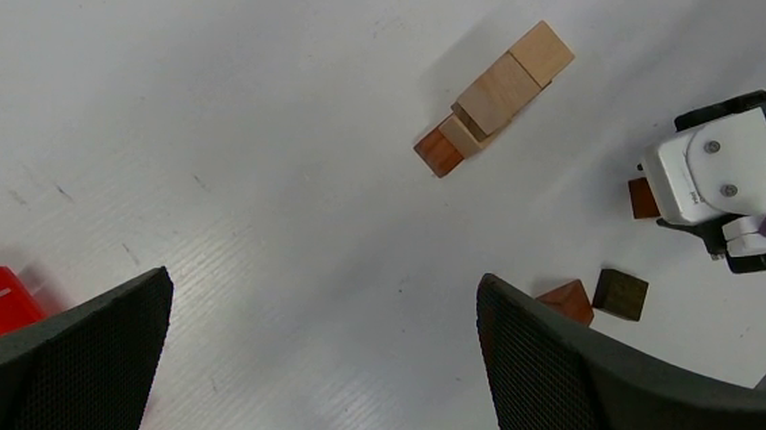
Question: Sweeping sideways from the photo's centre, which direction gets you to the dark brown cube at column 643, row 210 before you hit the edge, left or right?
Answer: Right.

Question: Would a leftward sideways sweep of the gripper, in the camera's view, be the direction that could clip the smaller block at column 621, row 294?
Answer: No.

